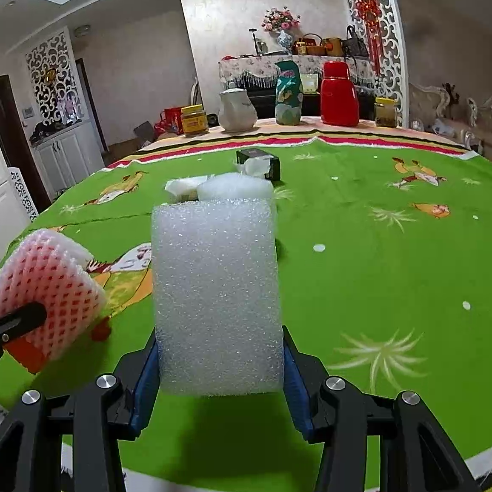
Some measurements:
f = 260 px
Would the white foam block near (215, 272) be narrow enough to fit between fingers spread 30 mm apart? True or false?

False

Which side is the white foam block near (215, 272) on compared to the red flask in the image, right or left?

Left

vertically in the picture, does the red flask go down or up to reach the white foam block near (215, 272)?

Down

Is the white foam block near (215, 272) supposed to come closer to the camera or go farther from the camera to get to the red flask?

Farther

